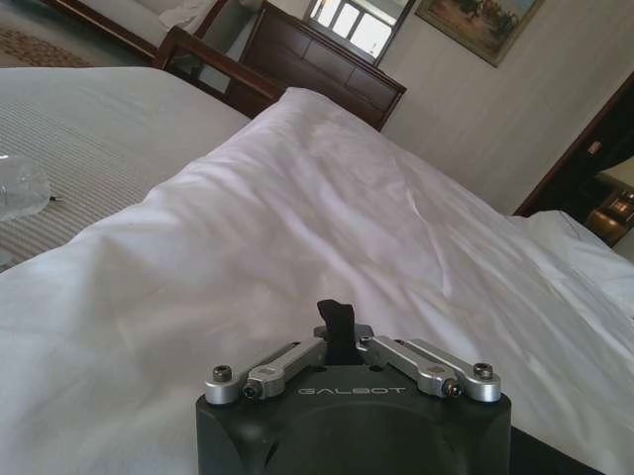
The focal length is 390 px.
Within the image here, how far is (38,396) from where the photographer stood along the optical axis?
0.129m

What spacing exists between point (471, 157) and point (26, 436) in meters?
3.727

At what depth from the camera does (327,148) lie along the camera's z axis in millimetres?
786

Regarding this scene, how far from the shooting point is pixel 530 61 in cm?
312.9

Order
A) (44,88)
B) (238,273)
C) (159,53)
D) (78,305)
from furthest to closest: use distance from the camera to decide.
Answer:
(159,53), (44,88), (238,273), (78,305)

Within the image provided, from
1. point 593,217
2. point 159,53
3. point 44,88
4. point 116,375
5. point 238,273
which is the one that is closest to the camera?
point 116,375

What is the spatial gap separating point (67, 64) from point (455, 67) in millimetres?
2747

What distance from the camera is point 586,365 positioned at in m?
0.509

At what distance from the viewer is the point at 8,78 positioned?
27.44 inches

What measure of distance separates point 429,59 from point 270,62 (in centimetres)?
130.9

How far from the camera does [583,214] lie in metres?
3.237

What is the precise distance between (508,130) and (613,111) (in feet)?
2.529

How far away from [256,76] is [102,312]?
1.429 metres

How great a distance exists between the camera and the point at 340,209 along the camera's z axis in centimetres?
47.5

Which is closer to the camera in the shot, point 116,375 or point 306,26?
point 116,375

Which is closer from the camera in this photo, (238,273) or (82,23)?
(238,273)

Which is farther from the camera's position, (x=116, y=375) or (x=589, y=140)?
(x=589, y=140)

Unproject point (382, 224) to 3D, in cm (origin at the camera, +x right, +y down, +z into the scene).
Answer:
(8.0, -2.4, 49.0)

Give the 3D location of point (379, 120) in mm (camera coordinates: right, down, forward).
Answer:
(453, -921, 2920)

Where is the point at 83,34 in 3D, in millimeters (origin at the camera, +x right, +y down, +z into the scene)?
(-1726, -1533, 2834)

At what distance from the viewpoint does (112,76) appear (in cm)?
100.8

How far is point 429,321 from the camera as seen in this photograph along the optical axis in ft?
1.045

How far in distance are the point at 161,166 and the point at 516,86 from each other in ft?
10.987
